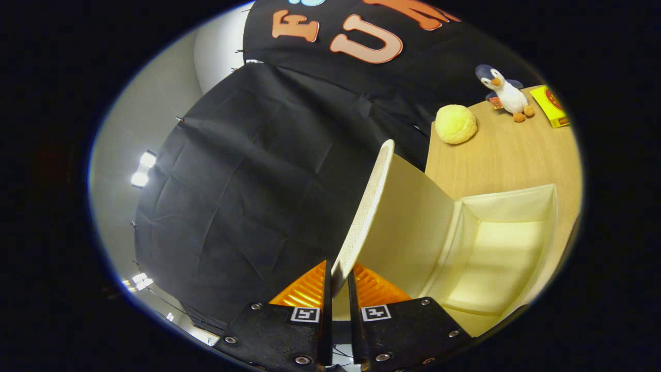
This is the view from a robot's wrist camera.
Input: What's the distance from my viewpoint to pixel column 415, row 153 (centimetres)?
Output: 101.3 cm
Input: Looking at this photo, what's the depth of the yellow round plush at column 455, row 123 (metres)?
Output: 0.415 m
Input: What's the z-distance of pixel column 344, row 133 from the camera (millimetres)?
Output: 903 mm
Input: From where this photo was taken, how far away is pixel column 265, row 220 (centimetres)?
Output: 71.1 cm
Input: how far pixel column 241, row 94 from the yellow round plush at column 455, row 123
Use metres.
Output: 1.090 m
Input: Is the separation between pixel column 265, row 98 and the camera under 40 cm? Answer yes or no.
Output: no
